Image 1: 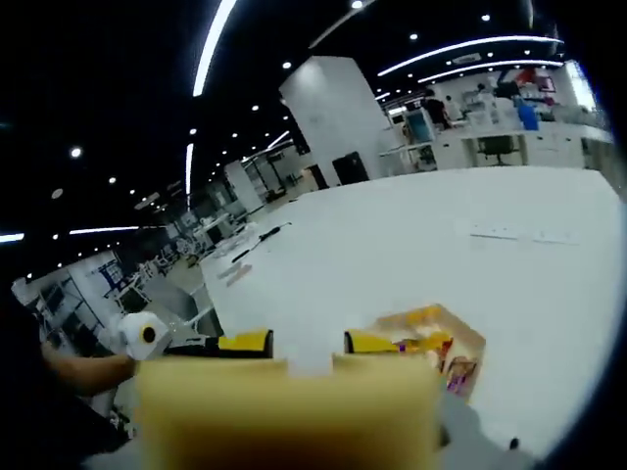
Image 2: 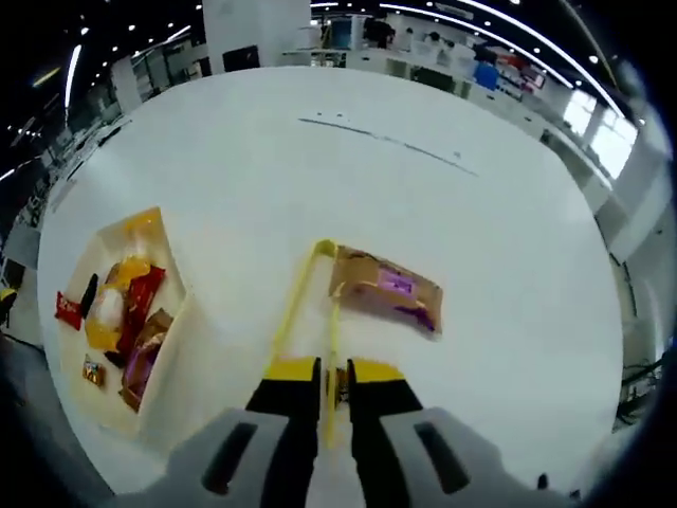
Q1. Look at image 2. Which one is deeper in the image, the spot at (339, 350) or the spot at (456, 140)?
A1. The spot at (456, 140).

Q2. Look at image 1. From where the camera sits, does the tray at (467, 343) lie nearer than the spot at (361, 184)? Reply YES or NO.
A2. YES.

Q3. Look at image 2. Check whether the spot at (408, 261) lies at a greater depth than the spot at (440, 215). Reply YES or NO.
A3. NO.

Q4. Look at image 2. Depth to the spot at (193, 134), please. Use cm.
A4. 30.8 centimetres.

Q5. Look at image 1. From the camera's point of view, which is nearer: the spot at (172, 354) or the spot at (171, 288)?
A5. The spot at (172, 354).

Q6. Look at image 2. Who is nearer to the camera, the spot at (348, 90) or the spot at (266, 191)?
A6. The spot at (266, 191).

